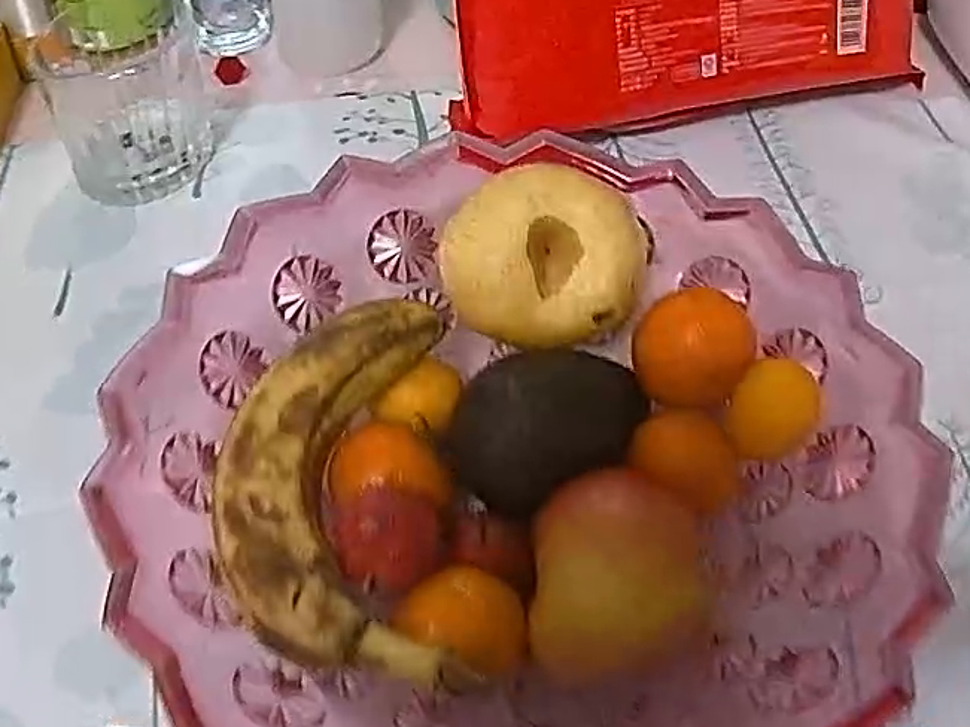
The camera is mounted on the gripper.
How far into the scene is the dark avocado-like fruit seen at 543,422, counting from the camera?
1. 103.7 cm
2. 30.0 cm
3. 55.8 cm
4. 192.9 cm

2

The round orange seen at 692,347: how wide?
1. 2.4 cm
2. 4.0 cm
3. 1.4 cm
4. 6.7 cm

2

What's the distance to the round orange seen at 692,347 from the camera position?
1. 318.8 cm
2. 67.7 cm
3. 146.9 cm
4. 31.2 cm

4

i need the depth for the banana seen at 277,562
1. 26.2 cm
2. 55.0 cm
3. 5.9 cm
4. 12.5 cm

1

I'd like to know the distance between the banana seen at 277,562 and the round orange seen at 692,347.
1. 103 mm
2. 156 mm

2

